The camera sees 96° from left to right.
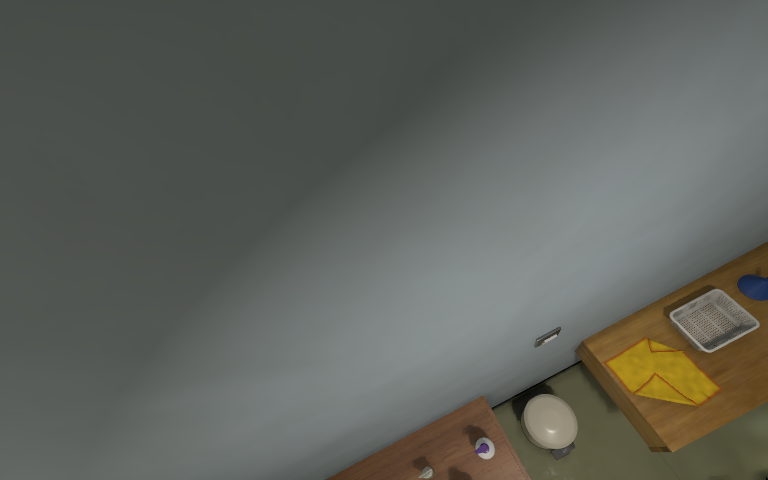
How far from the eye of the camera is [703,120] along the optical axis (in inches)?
17.87

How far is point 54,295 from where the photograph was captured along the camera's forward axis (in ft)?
0.839

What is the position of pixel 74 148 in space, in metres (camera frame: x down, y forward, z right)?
(-0.050, 0.190, -0.171)

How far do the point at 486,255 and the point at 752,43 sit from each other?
363mm

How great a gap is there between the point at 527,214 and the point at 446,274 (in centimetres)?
13.5

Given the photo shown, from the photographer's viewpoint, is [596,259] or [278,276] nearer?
[278,276]

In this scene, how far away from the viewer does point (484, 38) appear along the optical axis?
23.9 centimetres

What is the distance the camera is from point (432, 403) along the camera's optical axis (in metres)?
1.197

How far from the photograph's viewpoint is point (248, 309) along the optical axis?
36.5 cm

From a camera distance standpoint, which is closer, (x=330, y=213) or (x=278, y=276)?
(x=330, y=213)

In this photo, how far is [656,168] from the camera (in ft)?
1.660

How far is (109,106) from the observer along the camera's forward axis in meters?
0.182

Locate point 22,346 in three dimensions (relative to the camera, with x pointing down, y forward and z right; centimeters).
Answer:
(8.6, 28.0, -29.3)

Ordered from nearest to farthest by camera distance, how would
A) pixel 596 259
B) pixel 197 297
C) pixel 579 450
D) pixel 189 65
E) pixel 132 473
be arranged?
pixel 189 65 < pixel 197 297 < pixel 132 473 < pixel 596 259 < pixel 579 450

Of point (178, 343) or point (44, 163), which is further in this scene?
point (178, 343)

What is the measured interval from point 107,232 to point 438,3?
0.263m

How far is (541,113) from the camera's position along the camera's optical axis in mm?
319

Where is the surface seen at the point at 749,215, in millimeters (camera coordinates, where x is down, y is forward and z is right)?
(-70, 983, 1042)

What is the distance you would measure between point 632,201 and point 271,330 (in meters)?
0.587

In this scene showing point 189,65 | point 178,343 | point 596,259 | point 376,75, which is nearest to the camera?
point 189,65

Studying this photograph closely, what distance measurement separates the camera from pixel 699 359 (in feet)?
4.422

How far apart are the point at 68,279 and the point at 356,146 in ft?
0.759

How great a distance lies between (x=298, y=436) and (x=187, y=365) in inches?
20.94
